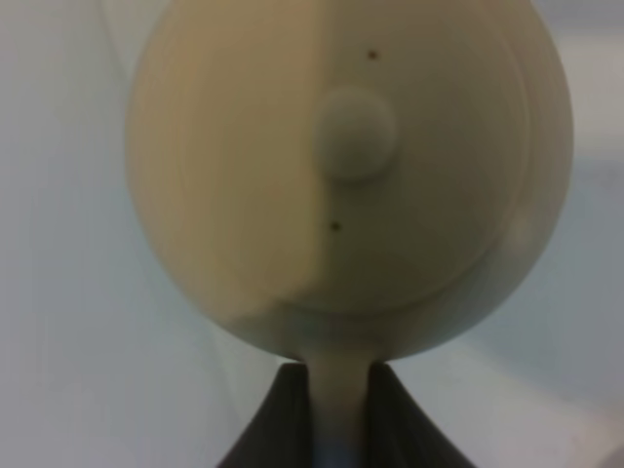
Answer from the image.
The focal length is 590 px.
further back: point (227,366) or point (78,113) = point (227,366)
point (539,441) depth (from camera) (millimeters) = 250
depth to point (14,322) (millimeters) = 292
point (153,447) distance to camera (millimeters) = 324
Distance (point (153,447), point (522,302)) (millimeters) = 212
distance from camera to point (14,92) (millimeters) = 261
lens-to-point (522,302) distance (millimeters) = 230
